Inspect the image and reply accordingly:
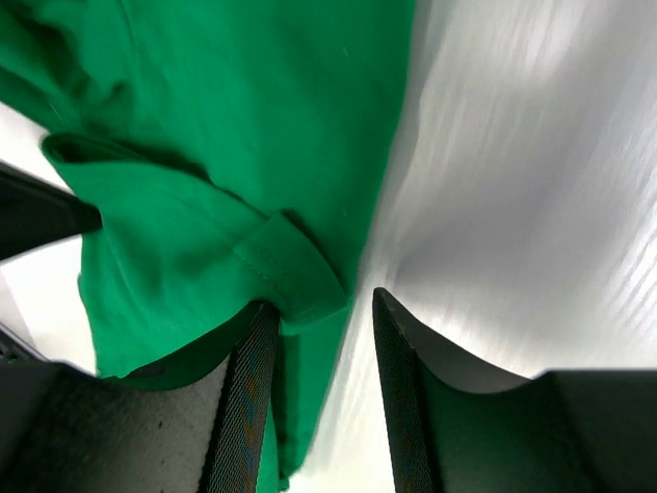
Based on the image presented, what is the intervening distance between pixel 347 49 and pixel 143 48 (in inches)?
3.11

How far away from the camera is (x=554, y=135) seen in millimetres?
104

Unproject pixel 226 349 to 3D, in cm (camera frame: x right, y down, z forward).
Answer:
(-2.2, 2.2, 8.7)

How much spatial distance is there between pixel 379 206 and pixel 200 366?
0.275 ft

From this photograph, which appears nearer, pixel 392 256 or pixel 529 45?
pixel 529 45

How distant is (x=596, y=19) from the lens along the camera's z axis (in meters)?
0.090

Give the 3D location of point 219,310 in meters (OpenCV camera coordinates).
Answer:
(-0.045, 0.027, 0.170)

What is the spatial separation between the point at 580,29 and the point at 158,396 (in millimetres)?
112

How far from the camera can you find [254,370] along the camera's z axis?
0.101 m

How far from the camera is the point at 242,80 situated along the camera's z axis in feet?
0.420

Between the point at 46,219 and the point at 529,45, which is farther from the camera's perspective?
the point at 46,219

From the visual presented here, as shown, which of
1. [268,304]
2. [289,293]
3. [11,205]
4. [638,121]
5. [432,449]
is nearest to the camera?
[432,449]

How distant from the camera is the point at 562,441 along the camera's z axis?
0.109ft

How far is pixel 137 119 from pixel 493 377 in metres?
0.159

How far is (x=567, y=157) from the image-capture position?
0.105 meters

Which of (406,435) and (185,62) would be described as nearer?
(406,435)

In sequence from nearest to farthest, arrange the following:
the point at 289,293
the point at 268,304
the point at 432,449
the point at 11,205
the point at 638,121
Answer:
1. the point at 432,449
2. the point at 638,121
3. the point at 268,304
4. the point at 289,293
5. the point at 11,205

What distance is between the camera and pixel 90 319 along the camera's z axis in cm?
23.9

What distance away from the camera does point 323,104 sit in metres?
0.123

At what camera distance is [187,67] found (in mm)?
137

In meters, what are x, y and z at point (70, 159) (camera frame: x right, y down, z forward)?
(-0.121, -0.041, 0.190)

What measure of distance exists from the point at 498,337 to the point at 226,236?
0.353ft

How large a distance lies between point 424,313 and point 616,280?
6.2 cm
